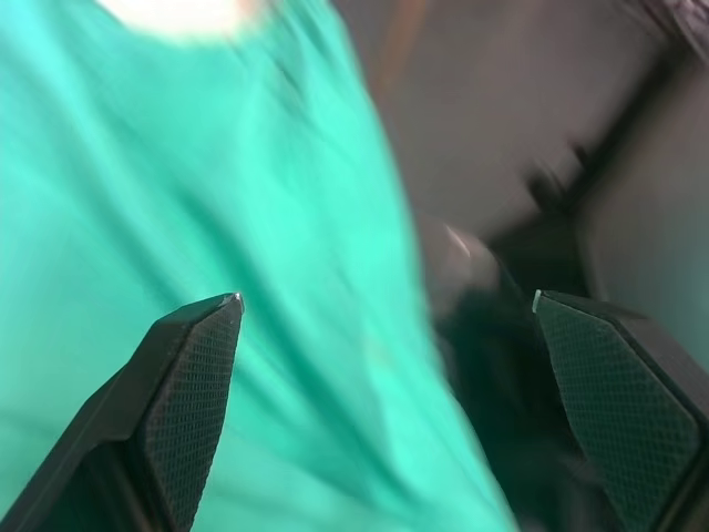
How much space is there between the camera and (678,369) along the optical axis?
68mm

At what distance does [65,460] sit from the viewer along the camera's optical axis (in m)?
0.057

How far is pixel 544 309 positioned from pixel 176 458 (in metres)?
0.085

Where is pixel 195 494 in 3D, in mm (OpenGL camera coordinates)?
(-28, -41, -77)

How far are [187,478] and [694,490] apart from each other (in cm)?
7.8

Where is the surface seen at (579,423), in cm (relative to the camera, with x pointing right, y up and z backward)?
(4.6, -3.2, -8.8)

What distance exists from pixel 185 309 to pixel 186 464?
29 millimetres

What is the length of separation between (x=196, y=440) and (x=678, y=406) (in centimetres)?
7.8

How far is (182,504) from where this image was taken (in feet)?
0.233

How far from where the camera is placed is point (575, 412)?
89mm

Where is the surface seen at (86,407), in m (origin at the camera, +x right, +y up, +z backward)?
(-0.040, -0.021, -0.065)

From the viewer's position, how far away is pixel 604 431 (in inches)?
3.12

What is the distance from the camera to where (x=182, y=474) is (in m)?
0.072

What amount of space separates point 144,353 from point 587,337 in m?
0.082

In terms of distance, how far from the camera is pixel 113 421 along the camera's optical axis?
6.1 centimetres

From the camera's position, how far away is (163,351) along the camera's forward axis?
72mm

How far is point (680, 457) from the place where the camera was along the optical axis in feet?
0.203

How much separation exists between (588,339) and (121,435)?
8.3 centimetres
